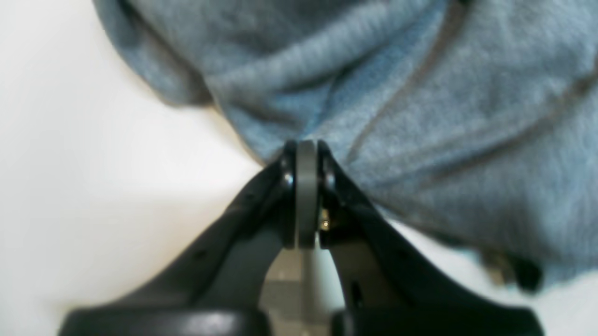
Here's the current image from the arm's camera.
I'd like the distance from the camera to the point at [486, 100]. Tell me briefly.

The camera sees the point at [486, 100] at a depth of 5 inches.

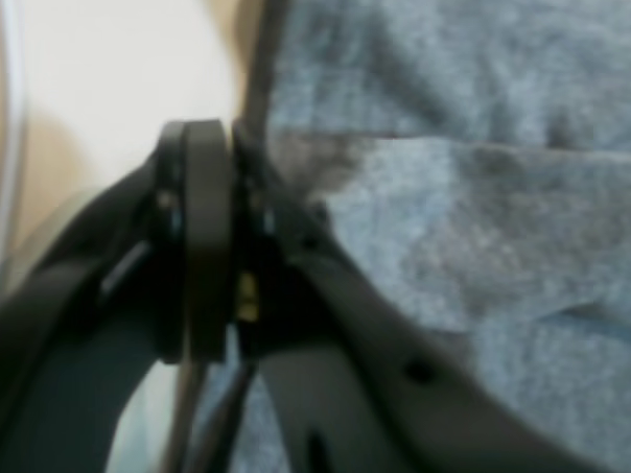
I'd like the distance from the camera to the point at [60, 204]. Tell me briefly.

The camera sees the point at [60, 204] at a depth of 5 inches.

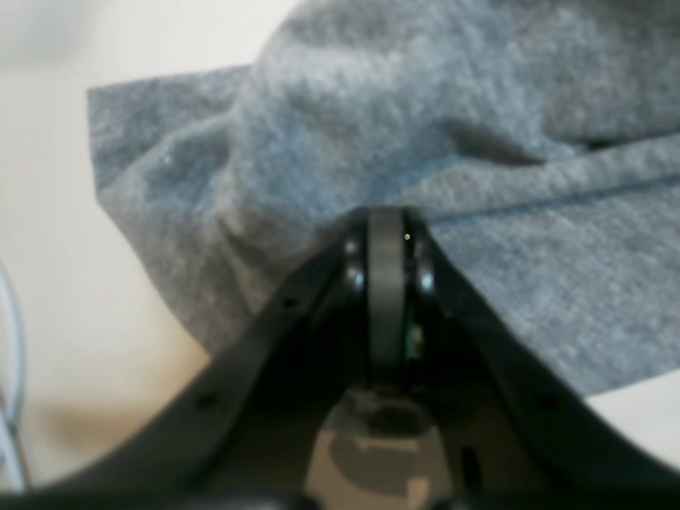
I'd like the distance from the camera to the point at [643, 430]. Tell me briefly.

The camera sees the point at [643, 430] at a depth of 4 inches.

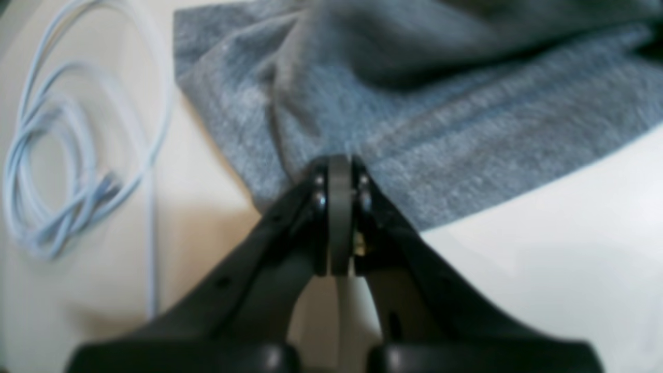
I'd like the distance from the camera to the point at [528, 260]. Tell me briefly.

The camera sees the point at [528, 260] at a depth of 4 inches.

